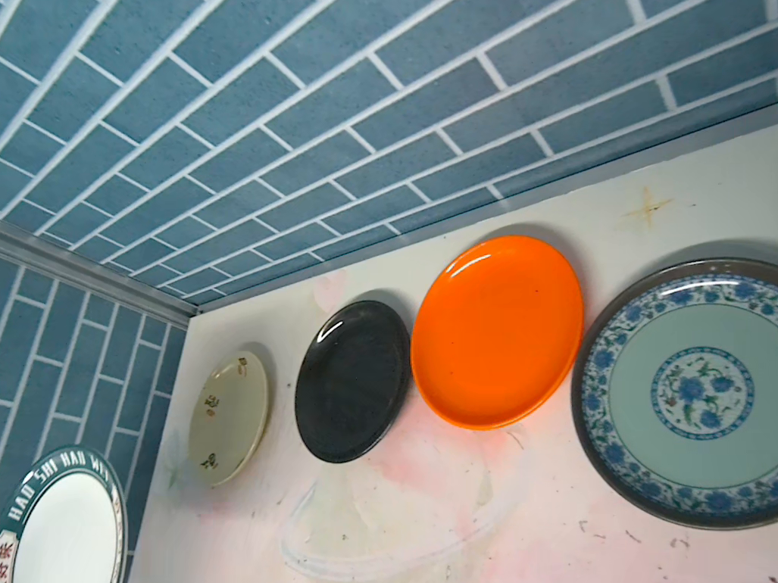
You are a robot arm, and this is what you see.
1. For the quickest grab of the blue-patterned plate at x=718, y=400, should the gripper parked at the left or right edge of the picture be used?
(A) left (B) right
B
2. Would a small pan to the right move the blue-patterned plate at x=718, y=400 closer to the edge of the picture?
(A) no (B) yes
A
